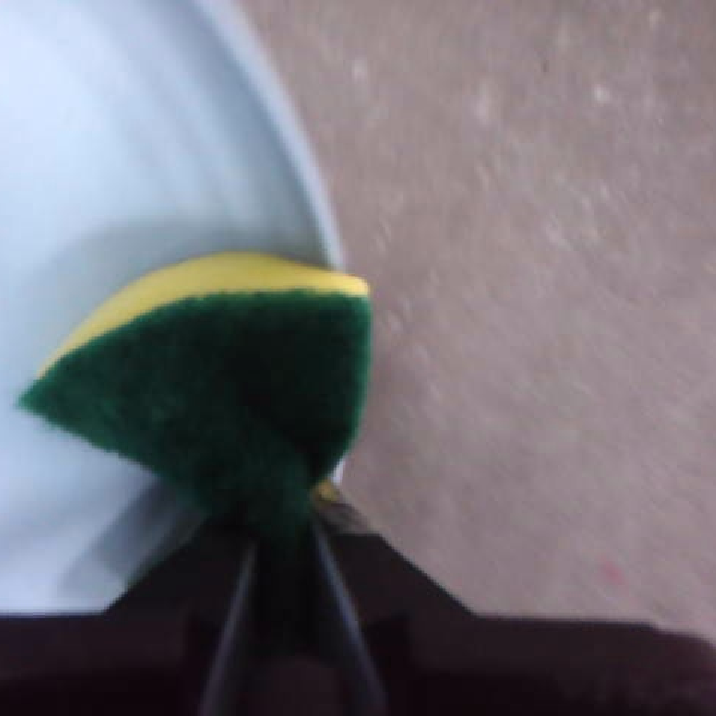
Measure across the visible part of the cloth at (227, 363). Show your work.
Physical span ≈ 6.0 cm
Endpoints: (111, 298), (353, 435)
Span in the image = √((353 − 111)² + (435 − 298)²) = 278 px
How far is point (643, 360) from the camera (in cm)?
37.5
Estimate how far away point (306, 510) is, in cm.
10.9
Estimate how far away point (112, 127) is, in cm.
15.5
